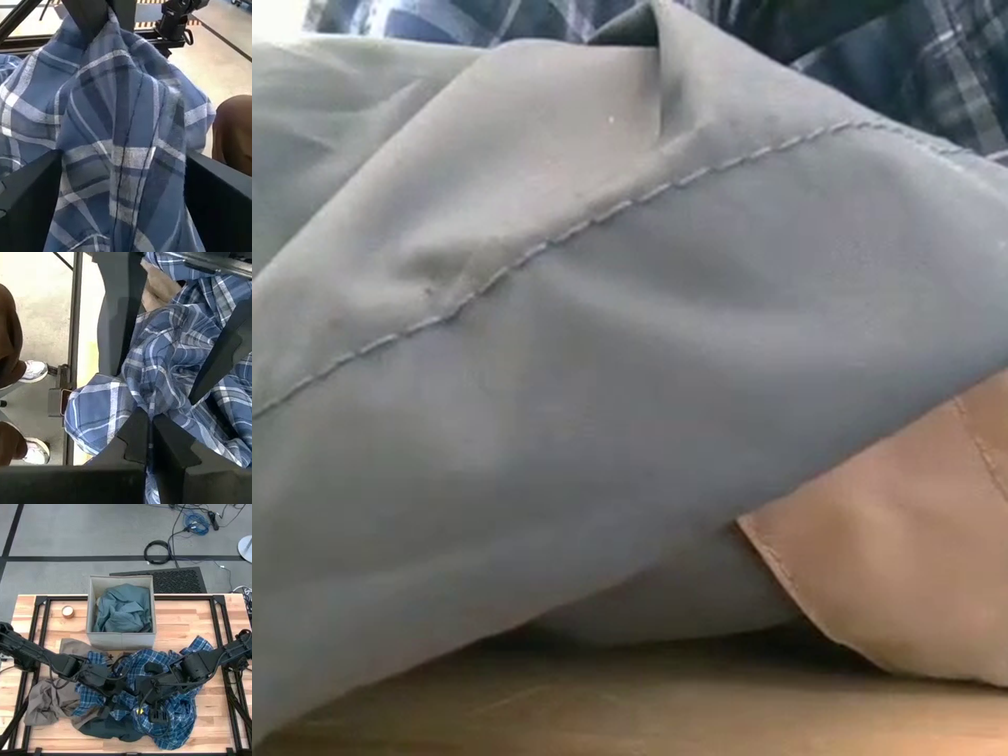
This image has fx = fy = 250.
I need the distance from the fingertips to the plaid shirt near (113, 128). 2.4 centimetres
